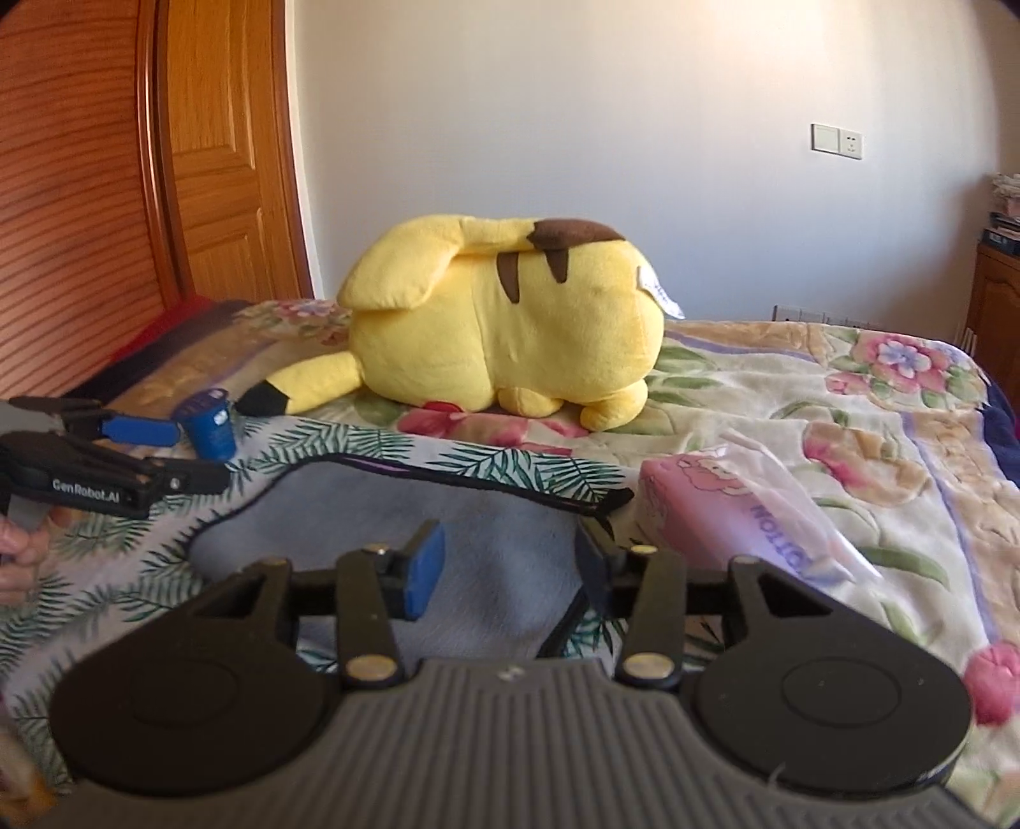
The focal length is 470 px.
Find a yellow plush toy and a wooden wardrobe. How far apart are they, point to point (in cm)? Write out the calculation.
Yellow plush toy: at (469, 312), depth ~ 51.4 cm
Wooden wardrobe: at (146, 162), depth ~ 60.1 cm
Gap across the image ~ 76.3 cm
Depth gap = 60.1 - 51.4 = 8.7 cm
Distance = sqrt(gap across the image**2 + depth gap**2) = sqrt(76.3**2 + 8.7**2) = 76.8 cm
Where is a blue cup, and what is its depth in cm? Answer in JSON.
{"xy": [203, 416], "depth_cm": 40.7}
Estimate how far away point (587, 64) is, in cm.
111.9
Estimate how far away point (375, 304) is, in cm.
49.6
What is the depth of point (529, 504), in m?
0.359
